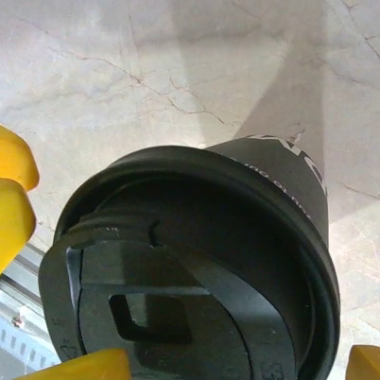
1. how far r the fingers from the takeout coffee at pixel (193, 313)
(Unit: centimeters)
2.2 cm
